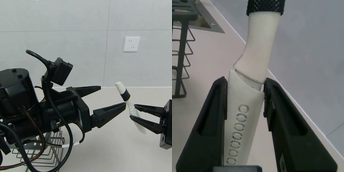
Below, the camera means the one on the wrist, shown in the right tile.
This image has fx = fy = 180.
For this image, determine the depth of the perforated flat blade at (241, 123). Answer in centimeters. 11.8
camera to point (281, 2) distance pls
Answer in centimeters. 10.0
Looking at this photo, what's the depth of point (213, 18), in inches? 31.5
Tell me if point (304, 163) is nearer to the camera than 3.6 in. yes
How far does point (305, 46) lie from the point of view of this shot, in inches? 25.0
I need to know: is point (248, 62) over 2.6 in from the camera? yes
